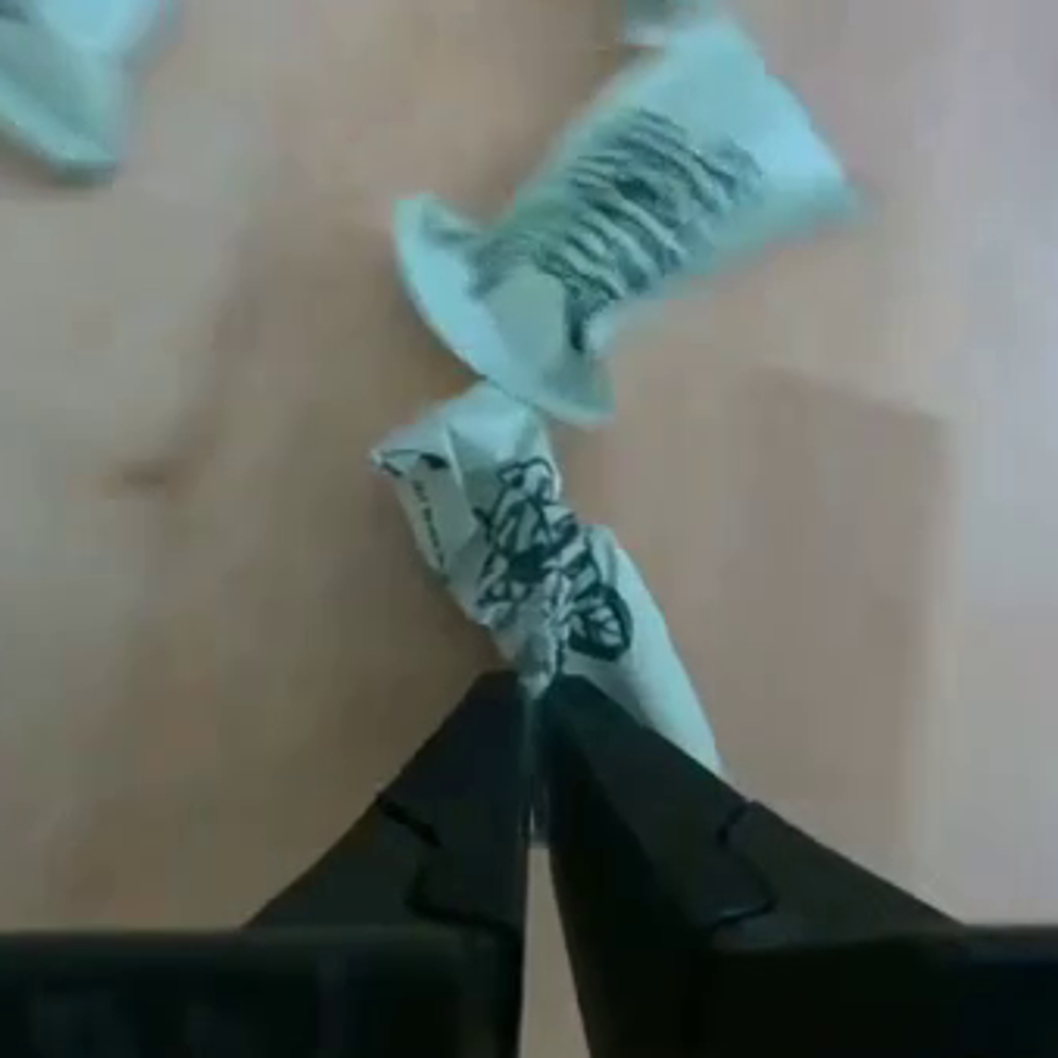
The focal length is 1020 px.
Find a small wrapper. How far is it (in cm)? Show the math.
Position in the image: (538, 572)
Edges: (498, 639), (630, 555)
Size in the image = √((630 - 498)² + (639 - 555)²) = 156 px
Real size ≈ 1.7 cm
Depth = focal length × real size / size in the image = 1020 × 1.7 / 156 = 11.1 cm
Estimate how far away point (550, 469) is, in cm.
10.8
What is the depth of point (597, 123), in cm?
11.7
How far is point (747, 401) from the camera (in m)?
0.12
